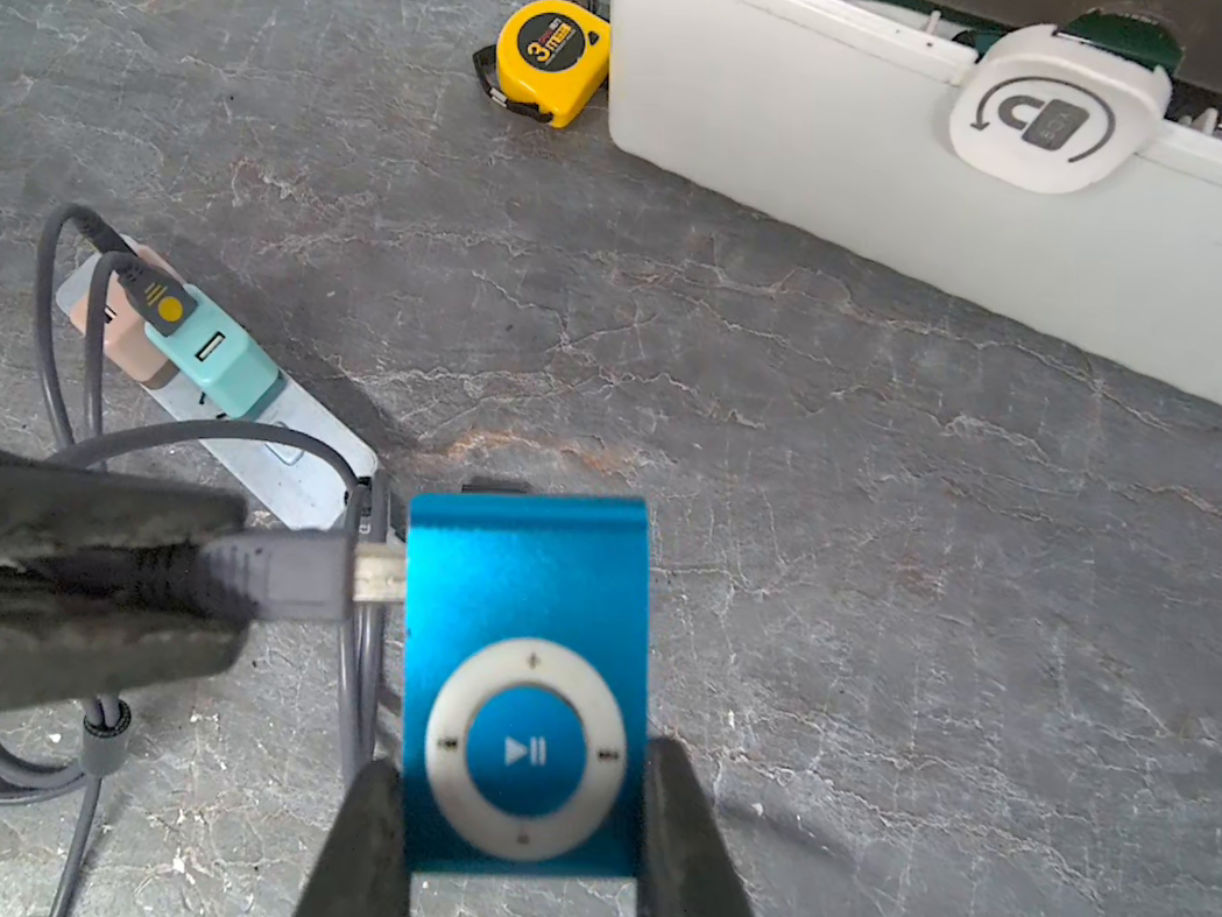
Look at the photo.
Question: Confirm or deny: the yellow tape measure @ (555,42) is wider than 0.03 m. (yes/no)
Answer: yes

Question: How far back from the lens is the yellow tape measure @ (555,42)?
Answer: I'd estimate 398 mm.

